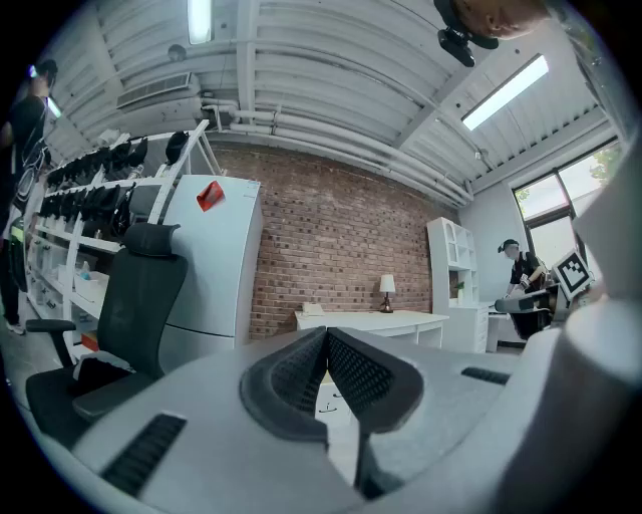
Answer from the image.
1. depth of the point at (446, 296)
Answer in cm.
147.8 centimeters
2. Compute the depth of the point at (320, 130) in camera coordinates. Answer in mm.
1281 millimeters
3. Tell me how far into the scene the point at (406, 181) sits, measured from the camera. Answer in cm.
196.0 centimeters
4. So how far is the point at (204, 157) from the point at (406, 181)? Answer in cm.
245.6 centimeters
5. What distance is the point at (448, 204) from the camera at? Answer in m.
2.324 meters
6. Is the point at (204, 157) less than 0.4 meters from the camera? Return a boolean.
false
